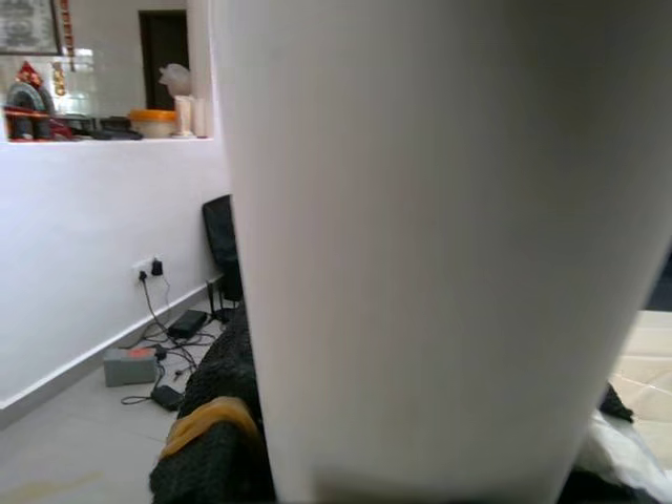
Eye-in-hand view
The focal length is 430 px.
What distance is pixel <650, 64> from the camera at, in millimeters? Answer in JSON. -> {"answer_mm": 45}
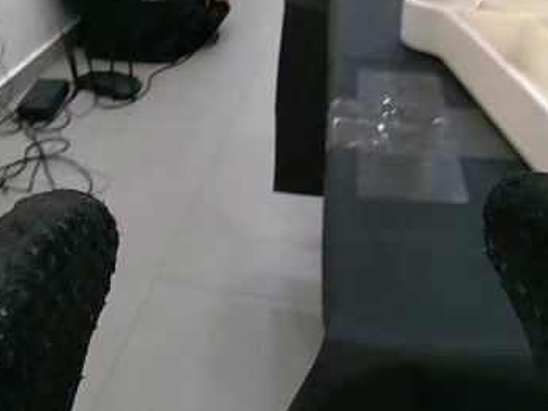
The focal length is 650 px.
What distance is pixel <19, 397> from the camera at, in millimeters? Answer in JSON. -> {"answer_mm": 69}
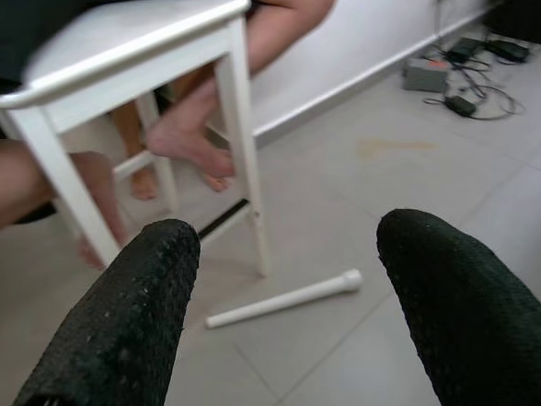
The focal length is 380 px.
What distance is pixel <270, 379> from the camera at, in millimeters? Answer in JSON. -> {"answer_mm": 805}
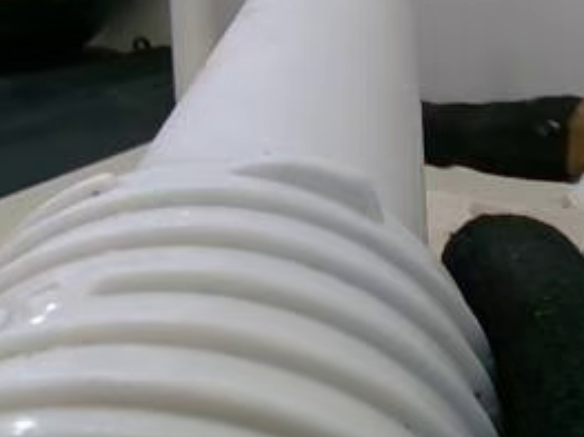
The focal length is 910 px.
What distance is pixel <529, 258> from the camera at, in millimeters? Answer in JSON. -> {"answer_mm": 86}
